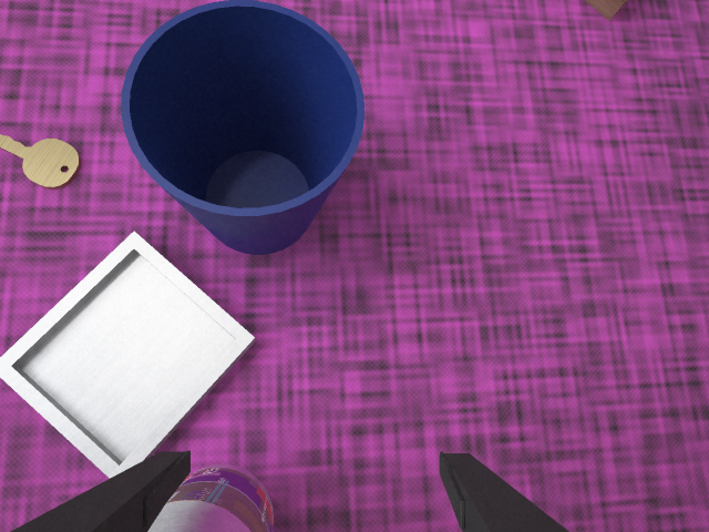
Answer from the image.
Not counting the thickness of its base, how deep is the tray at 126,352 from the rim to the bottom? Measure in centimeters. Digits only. 0.8
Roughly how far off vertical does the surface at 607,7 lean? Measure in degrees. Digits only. 0
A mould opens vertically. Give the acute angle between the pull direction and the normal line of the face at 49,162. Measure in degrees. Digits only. 0
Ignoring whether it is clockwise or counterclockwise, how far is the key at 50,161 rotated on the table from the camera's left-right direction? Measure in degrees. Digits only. 25
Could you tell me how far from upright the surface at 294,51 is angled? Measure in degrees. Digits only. 8
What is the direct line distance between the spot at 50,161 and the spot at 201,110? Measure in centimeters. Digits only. 9.8
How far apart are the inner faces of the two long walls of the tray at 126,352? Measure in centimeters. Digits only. 6.9
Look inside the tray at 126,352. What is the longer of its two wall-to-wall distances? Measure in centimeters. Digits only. 7.7
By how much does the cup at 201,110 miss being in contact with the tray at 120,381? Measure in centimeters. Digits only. 2.5
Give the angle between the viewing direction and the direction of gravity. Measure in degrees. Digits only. 15
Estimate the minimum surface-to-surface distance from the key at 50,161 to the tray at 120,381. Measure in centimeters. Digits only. 4.9
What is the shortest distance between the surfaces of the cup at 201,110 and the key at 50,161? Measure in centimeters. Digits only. 6.5
